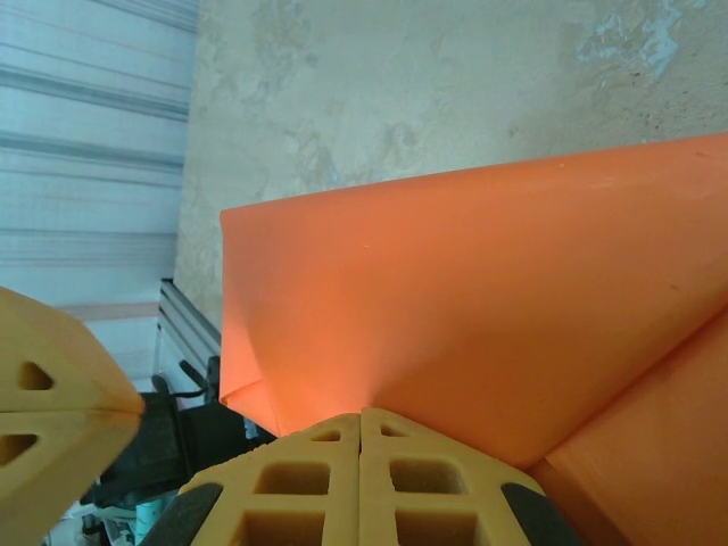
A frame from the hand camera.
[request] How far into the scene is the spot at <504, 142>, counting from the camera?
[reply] 23.8 centimeters
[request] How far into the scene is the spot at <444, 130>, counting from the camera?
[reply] 26.9 centimeters
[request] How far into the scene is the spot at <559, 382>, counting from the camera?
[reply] 6.3 centimeters
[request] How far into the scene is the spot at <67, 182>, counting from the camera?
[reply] 56.7 centimeters
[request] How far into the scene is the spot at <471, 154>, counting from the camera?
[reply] 25.4 centimeters
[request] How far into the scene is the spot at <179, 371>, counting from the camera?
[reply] 64.2 centimeters
